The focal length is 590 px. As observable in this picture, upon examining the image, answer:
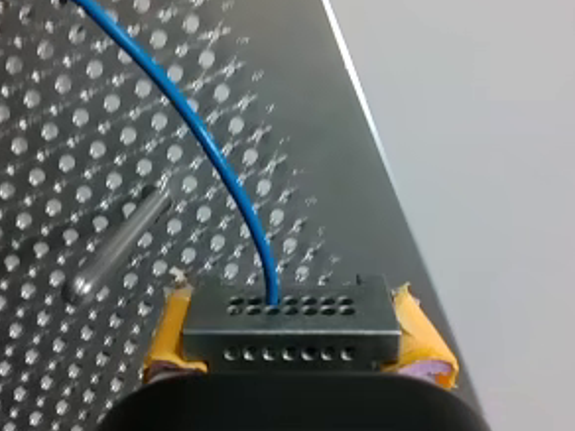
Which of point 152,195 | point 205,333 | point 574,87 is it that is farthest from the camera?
point 574,87

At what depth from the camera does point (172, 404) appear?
0.080m

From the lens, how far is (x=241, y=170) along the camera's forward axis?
0.354 meters

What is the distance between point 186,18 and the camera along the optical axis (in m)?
0.331

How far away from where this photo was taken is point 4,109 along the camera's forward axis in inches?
13.42

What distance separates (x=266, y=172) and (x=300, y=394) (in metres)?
0.277

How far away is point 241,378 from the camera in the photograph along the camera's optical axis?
0.086 metres

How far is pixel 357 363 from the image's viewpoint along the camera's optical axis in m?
0.109

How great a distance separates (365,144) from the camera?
1.154 feet

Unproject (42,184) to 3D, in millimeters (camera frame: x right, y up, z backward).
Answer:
(-146, 19, -353)

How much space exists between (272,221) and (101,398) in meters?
0.166

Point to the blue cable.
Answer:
(195,130)

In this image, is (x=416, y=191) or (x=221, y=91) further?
(x=416, y=191)

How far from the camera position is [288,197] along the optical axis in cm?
35.9

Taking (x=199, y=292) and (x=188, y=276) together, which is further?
(x=188, y=276)

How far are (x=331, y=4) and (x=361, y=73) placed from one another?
1.64 inches

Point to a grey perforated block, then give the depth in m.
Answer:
(294,319), 0.112 m

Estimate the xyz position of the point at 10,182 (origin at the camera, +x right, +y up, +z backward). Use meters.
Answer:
(-0.164, 0.020, -0.352)

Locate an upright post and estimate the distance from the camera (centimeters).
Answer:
[119,245], 25.4 centimeters

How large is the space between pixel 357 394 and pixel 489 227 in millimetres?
314
